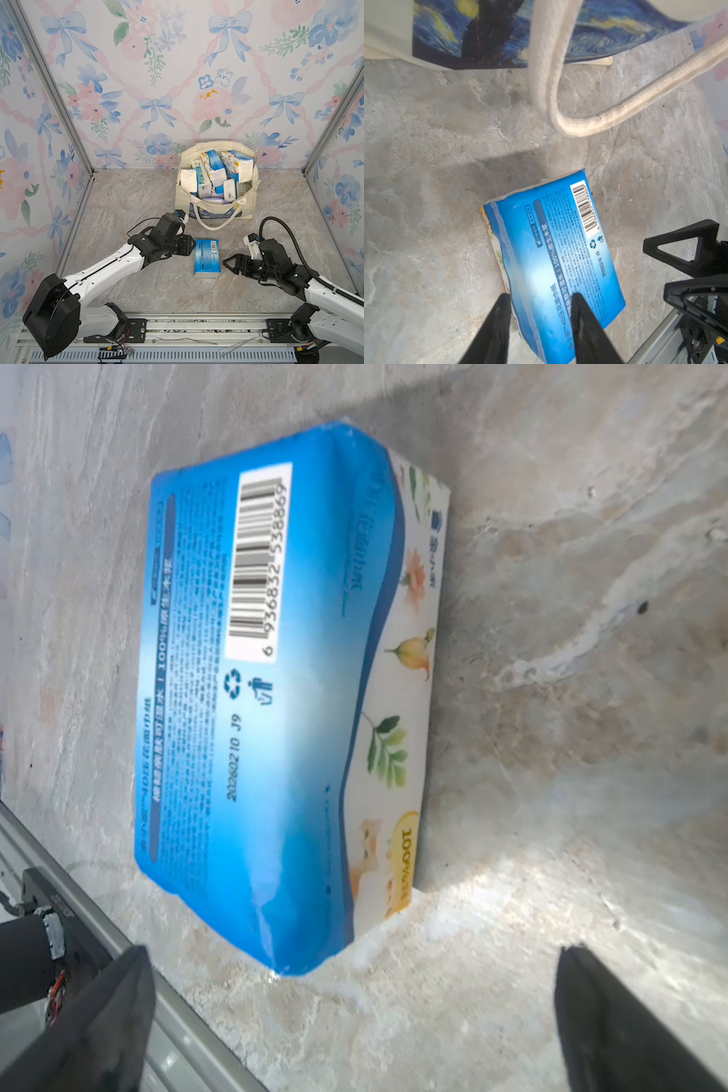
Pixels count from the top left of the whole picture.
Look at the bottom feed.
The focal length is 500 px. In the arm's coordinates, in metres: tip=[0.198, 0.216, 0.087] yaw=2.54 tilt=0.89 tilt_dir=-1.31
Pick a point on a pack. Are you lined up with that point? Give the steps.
Pack: pixel (269, 705)
Spot straight below the gripper: (545, 882)
Error right in the picture ≈ -0.050 m
Error up in the picture ≈ 0.048 m
Picture right, in the arm's axes = (cos(yaw), sin(yaw)) = (cos(2.54), sin(2.54)) = (-0.824, 0.566)
Picture up, in the arm's axes = (-sin(yaw), cos(yaw)) = (-0.566, -0.824)
Move = error right * picture right + error up * picture up = -0.050 * (-0.824, 0.566) + 0.048 * (-0.566, -0.824) = (0.014, -0.068) m
New position = tip + move = (0.198, 0.216) + (0.014, -0.068) = (0.212, 0.148) m
Distance to move = sqrt(0.014^2 + (-0.068)^2) = 0.069 m
Lined up (within 0.02 m)? 0.069 >= 0.02, so no
